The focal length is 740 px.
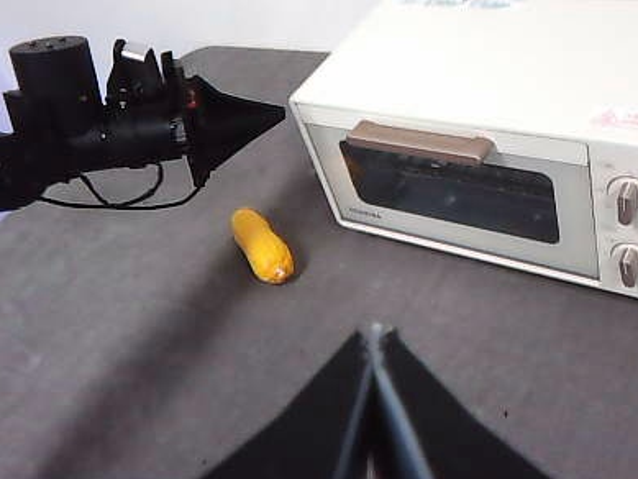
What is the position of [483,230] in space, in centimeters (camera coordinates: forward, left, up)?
(69.8, -15.7, 0.8)

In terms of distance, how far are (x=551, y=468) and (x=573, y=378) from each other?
85 millimetres

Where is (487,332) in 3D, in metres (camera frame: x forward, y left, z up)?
(0.695, -0.160, -0.088)

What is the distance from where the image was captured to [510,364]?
663mm

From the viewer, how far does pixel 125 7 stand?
1306 millimetres

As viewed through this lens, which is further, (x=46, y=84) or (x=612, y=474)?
(x=46, y=84)

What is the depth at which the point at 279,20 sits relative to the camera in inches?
45.71

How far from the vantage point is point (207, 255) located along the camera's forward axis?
0.892 m

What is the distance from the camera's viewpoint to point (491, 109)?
1.968 feet

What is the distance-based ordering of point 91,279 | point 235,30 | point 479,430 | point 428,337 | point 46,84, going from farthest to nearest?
point 235,30
point 91,279
point 428,337
point 46,84
point 479,430

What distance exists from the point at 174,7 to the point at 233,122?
0.626 m

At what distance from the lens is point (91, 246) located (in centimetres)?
96.6

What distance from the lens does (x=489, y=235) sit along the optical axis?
2.293 ft

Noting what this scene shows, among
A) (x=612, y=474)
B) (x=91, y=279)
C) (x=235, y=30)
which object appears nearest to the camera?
(x=612, y=474)

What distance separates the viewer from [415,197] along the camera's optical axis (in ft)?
2.359

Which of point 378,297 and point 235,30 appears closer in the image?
point 378,297

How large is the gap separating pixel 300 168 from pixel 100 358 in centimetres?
33.2

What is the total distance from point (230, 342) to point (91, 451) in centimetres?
16.3

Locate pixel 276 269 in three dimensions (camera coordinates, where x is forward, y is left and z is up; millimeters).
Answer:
(801, 45, -32)

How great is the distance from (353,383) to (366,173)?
2.076 ft

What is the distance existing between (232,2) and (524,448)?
0.849 m

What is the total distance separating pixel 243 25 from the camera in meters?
1.204

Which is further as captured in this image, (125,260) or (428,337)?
(125,260)
